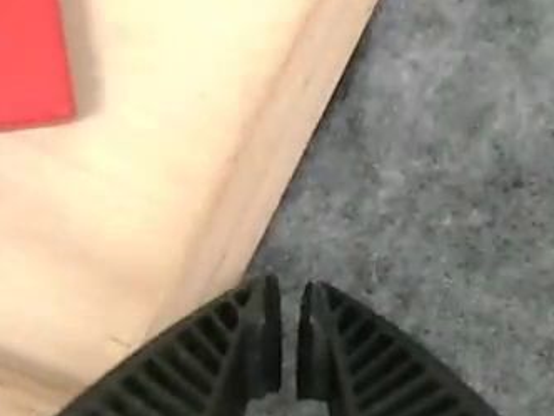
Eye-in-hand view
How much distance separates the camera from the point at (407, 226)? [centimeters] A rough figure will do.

~14 centimeters

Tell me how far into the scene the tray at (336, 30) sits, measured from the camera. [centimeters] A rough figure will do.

~14 centimeters

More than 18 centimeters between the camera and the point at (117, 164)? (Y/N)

N

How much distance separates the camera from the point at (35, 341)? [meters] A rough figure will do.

~0.13 meters

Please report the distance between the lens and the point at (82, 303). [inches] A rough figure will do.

~5 inches

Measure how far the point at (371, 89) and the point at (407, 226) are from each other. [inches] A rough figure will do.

~1 inch

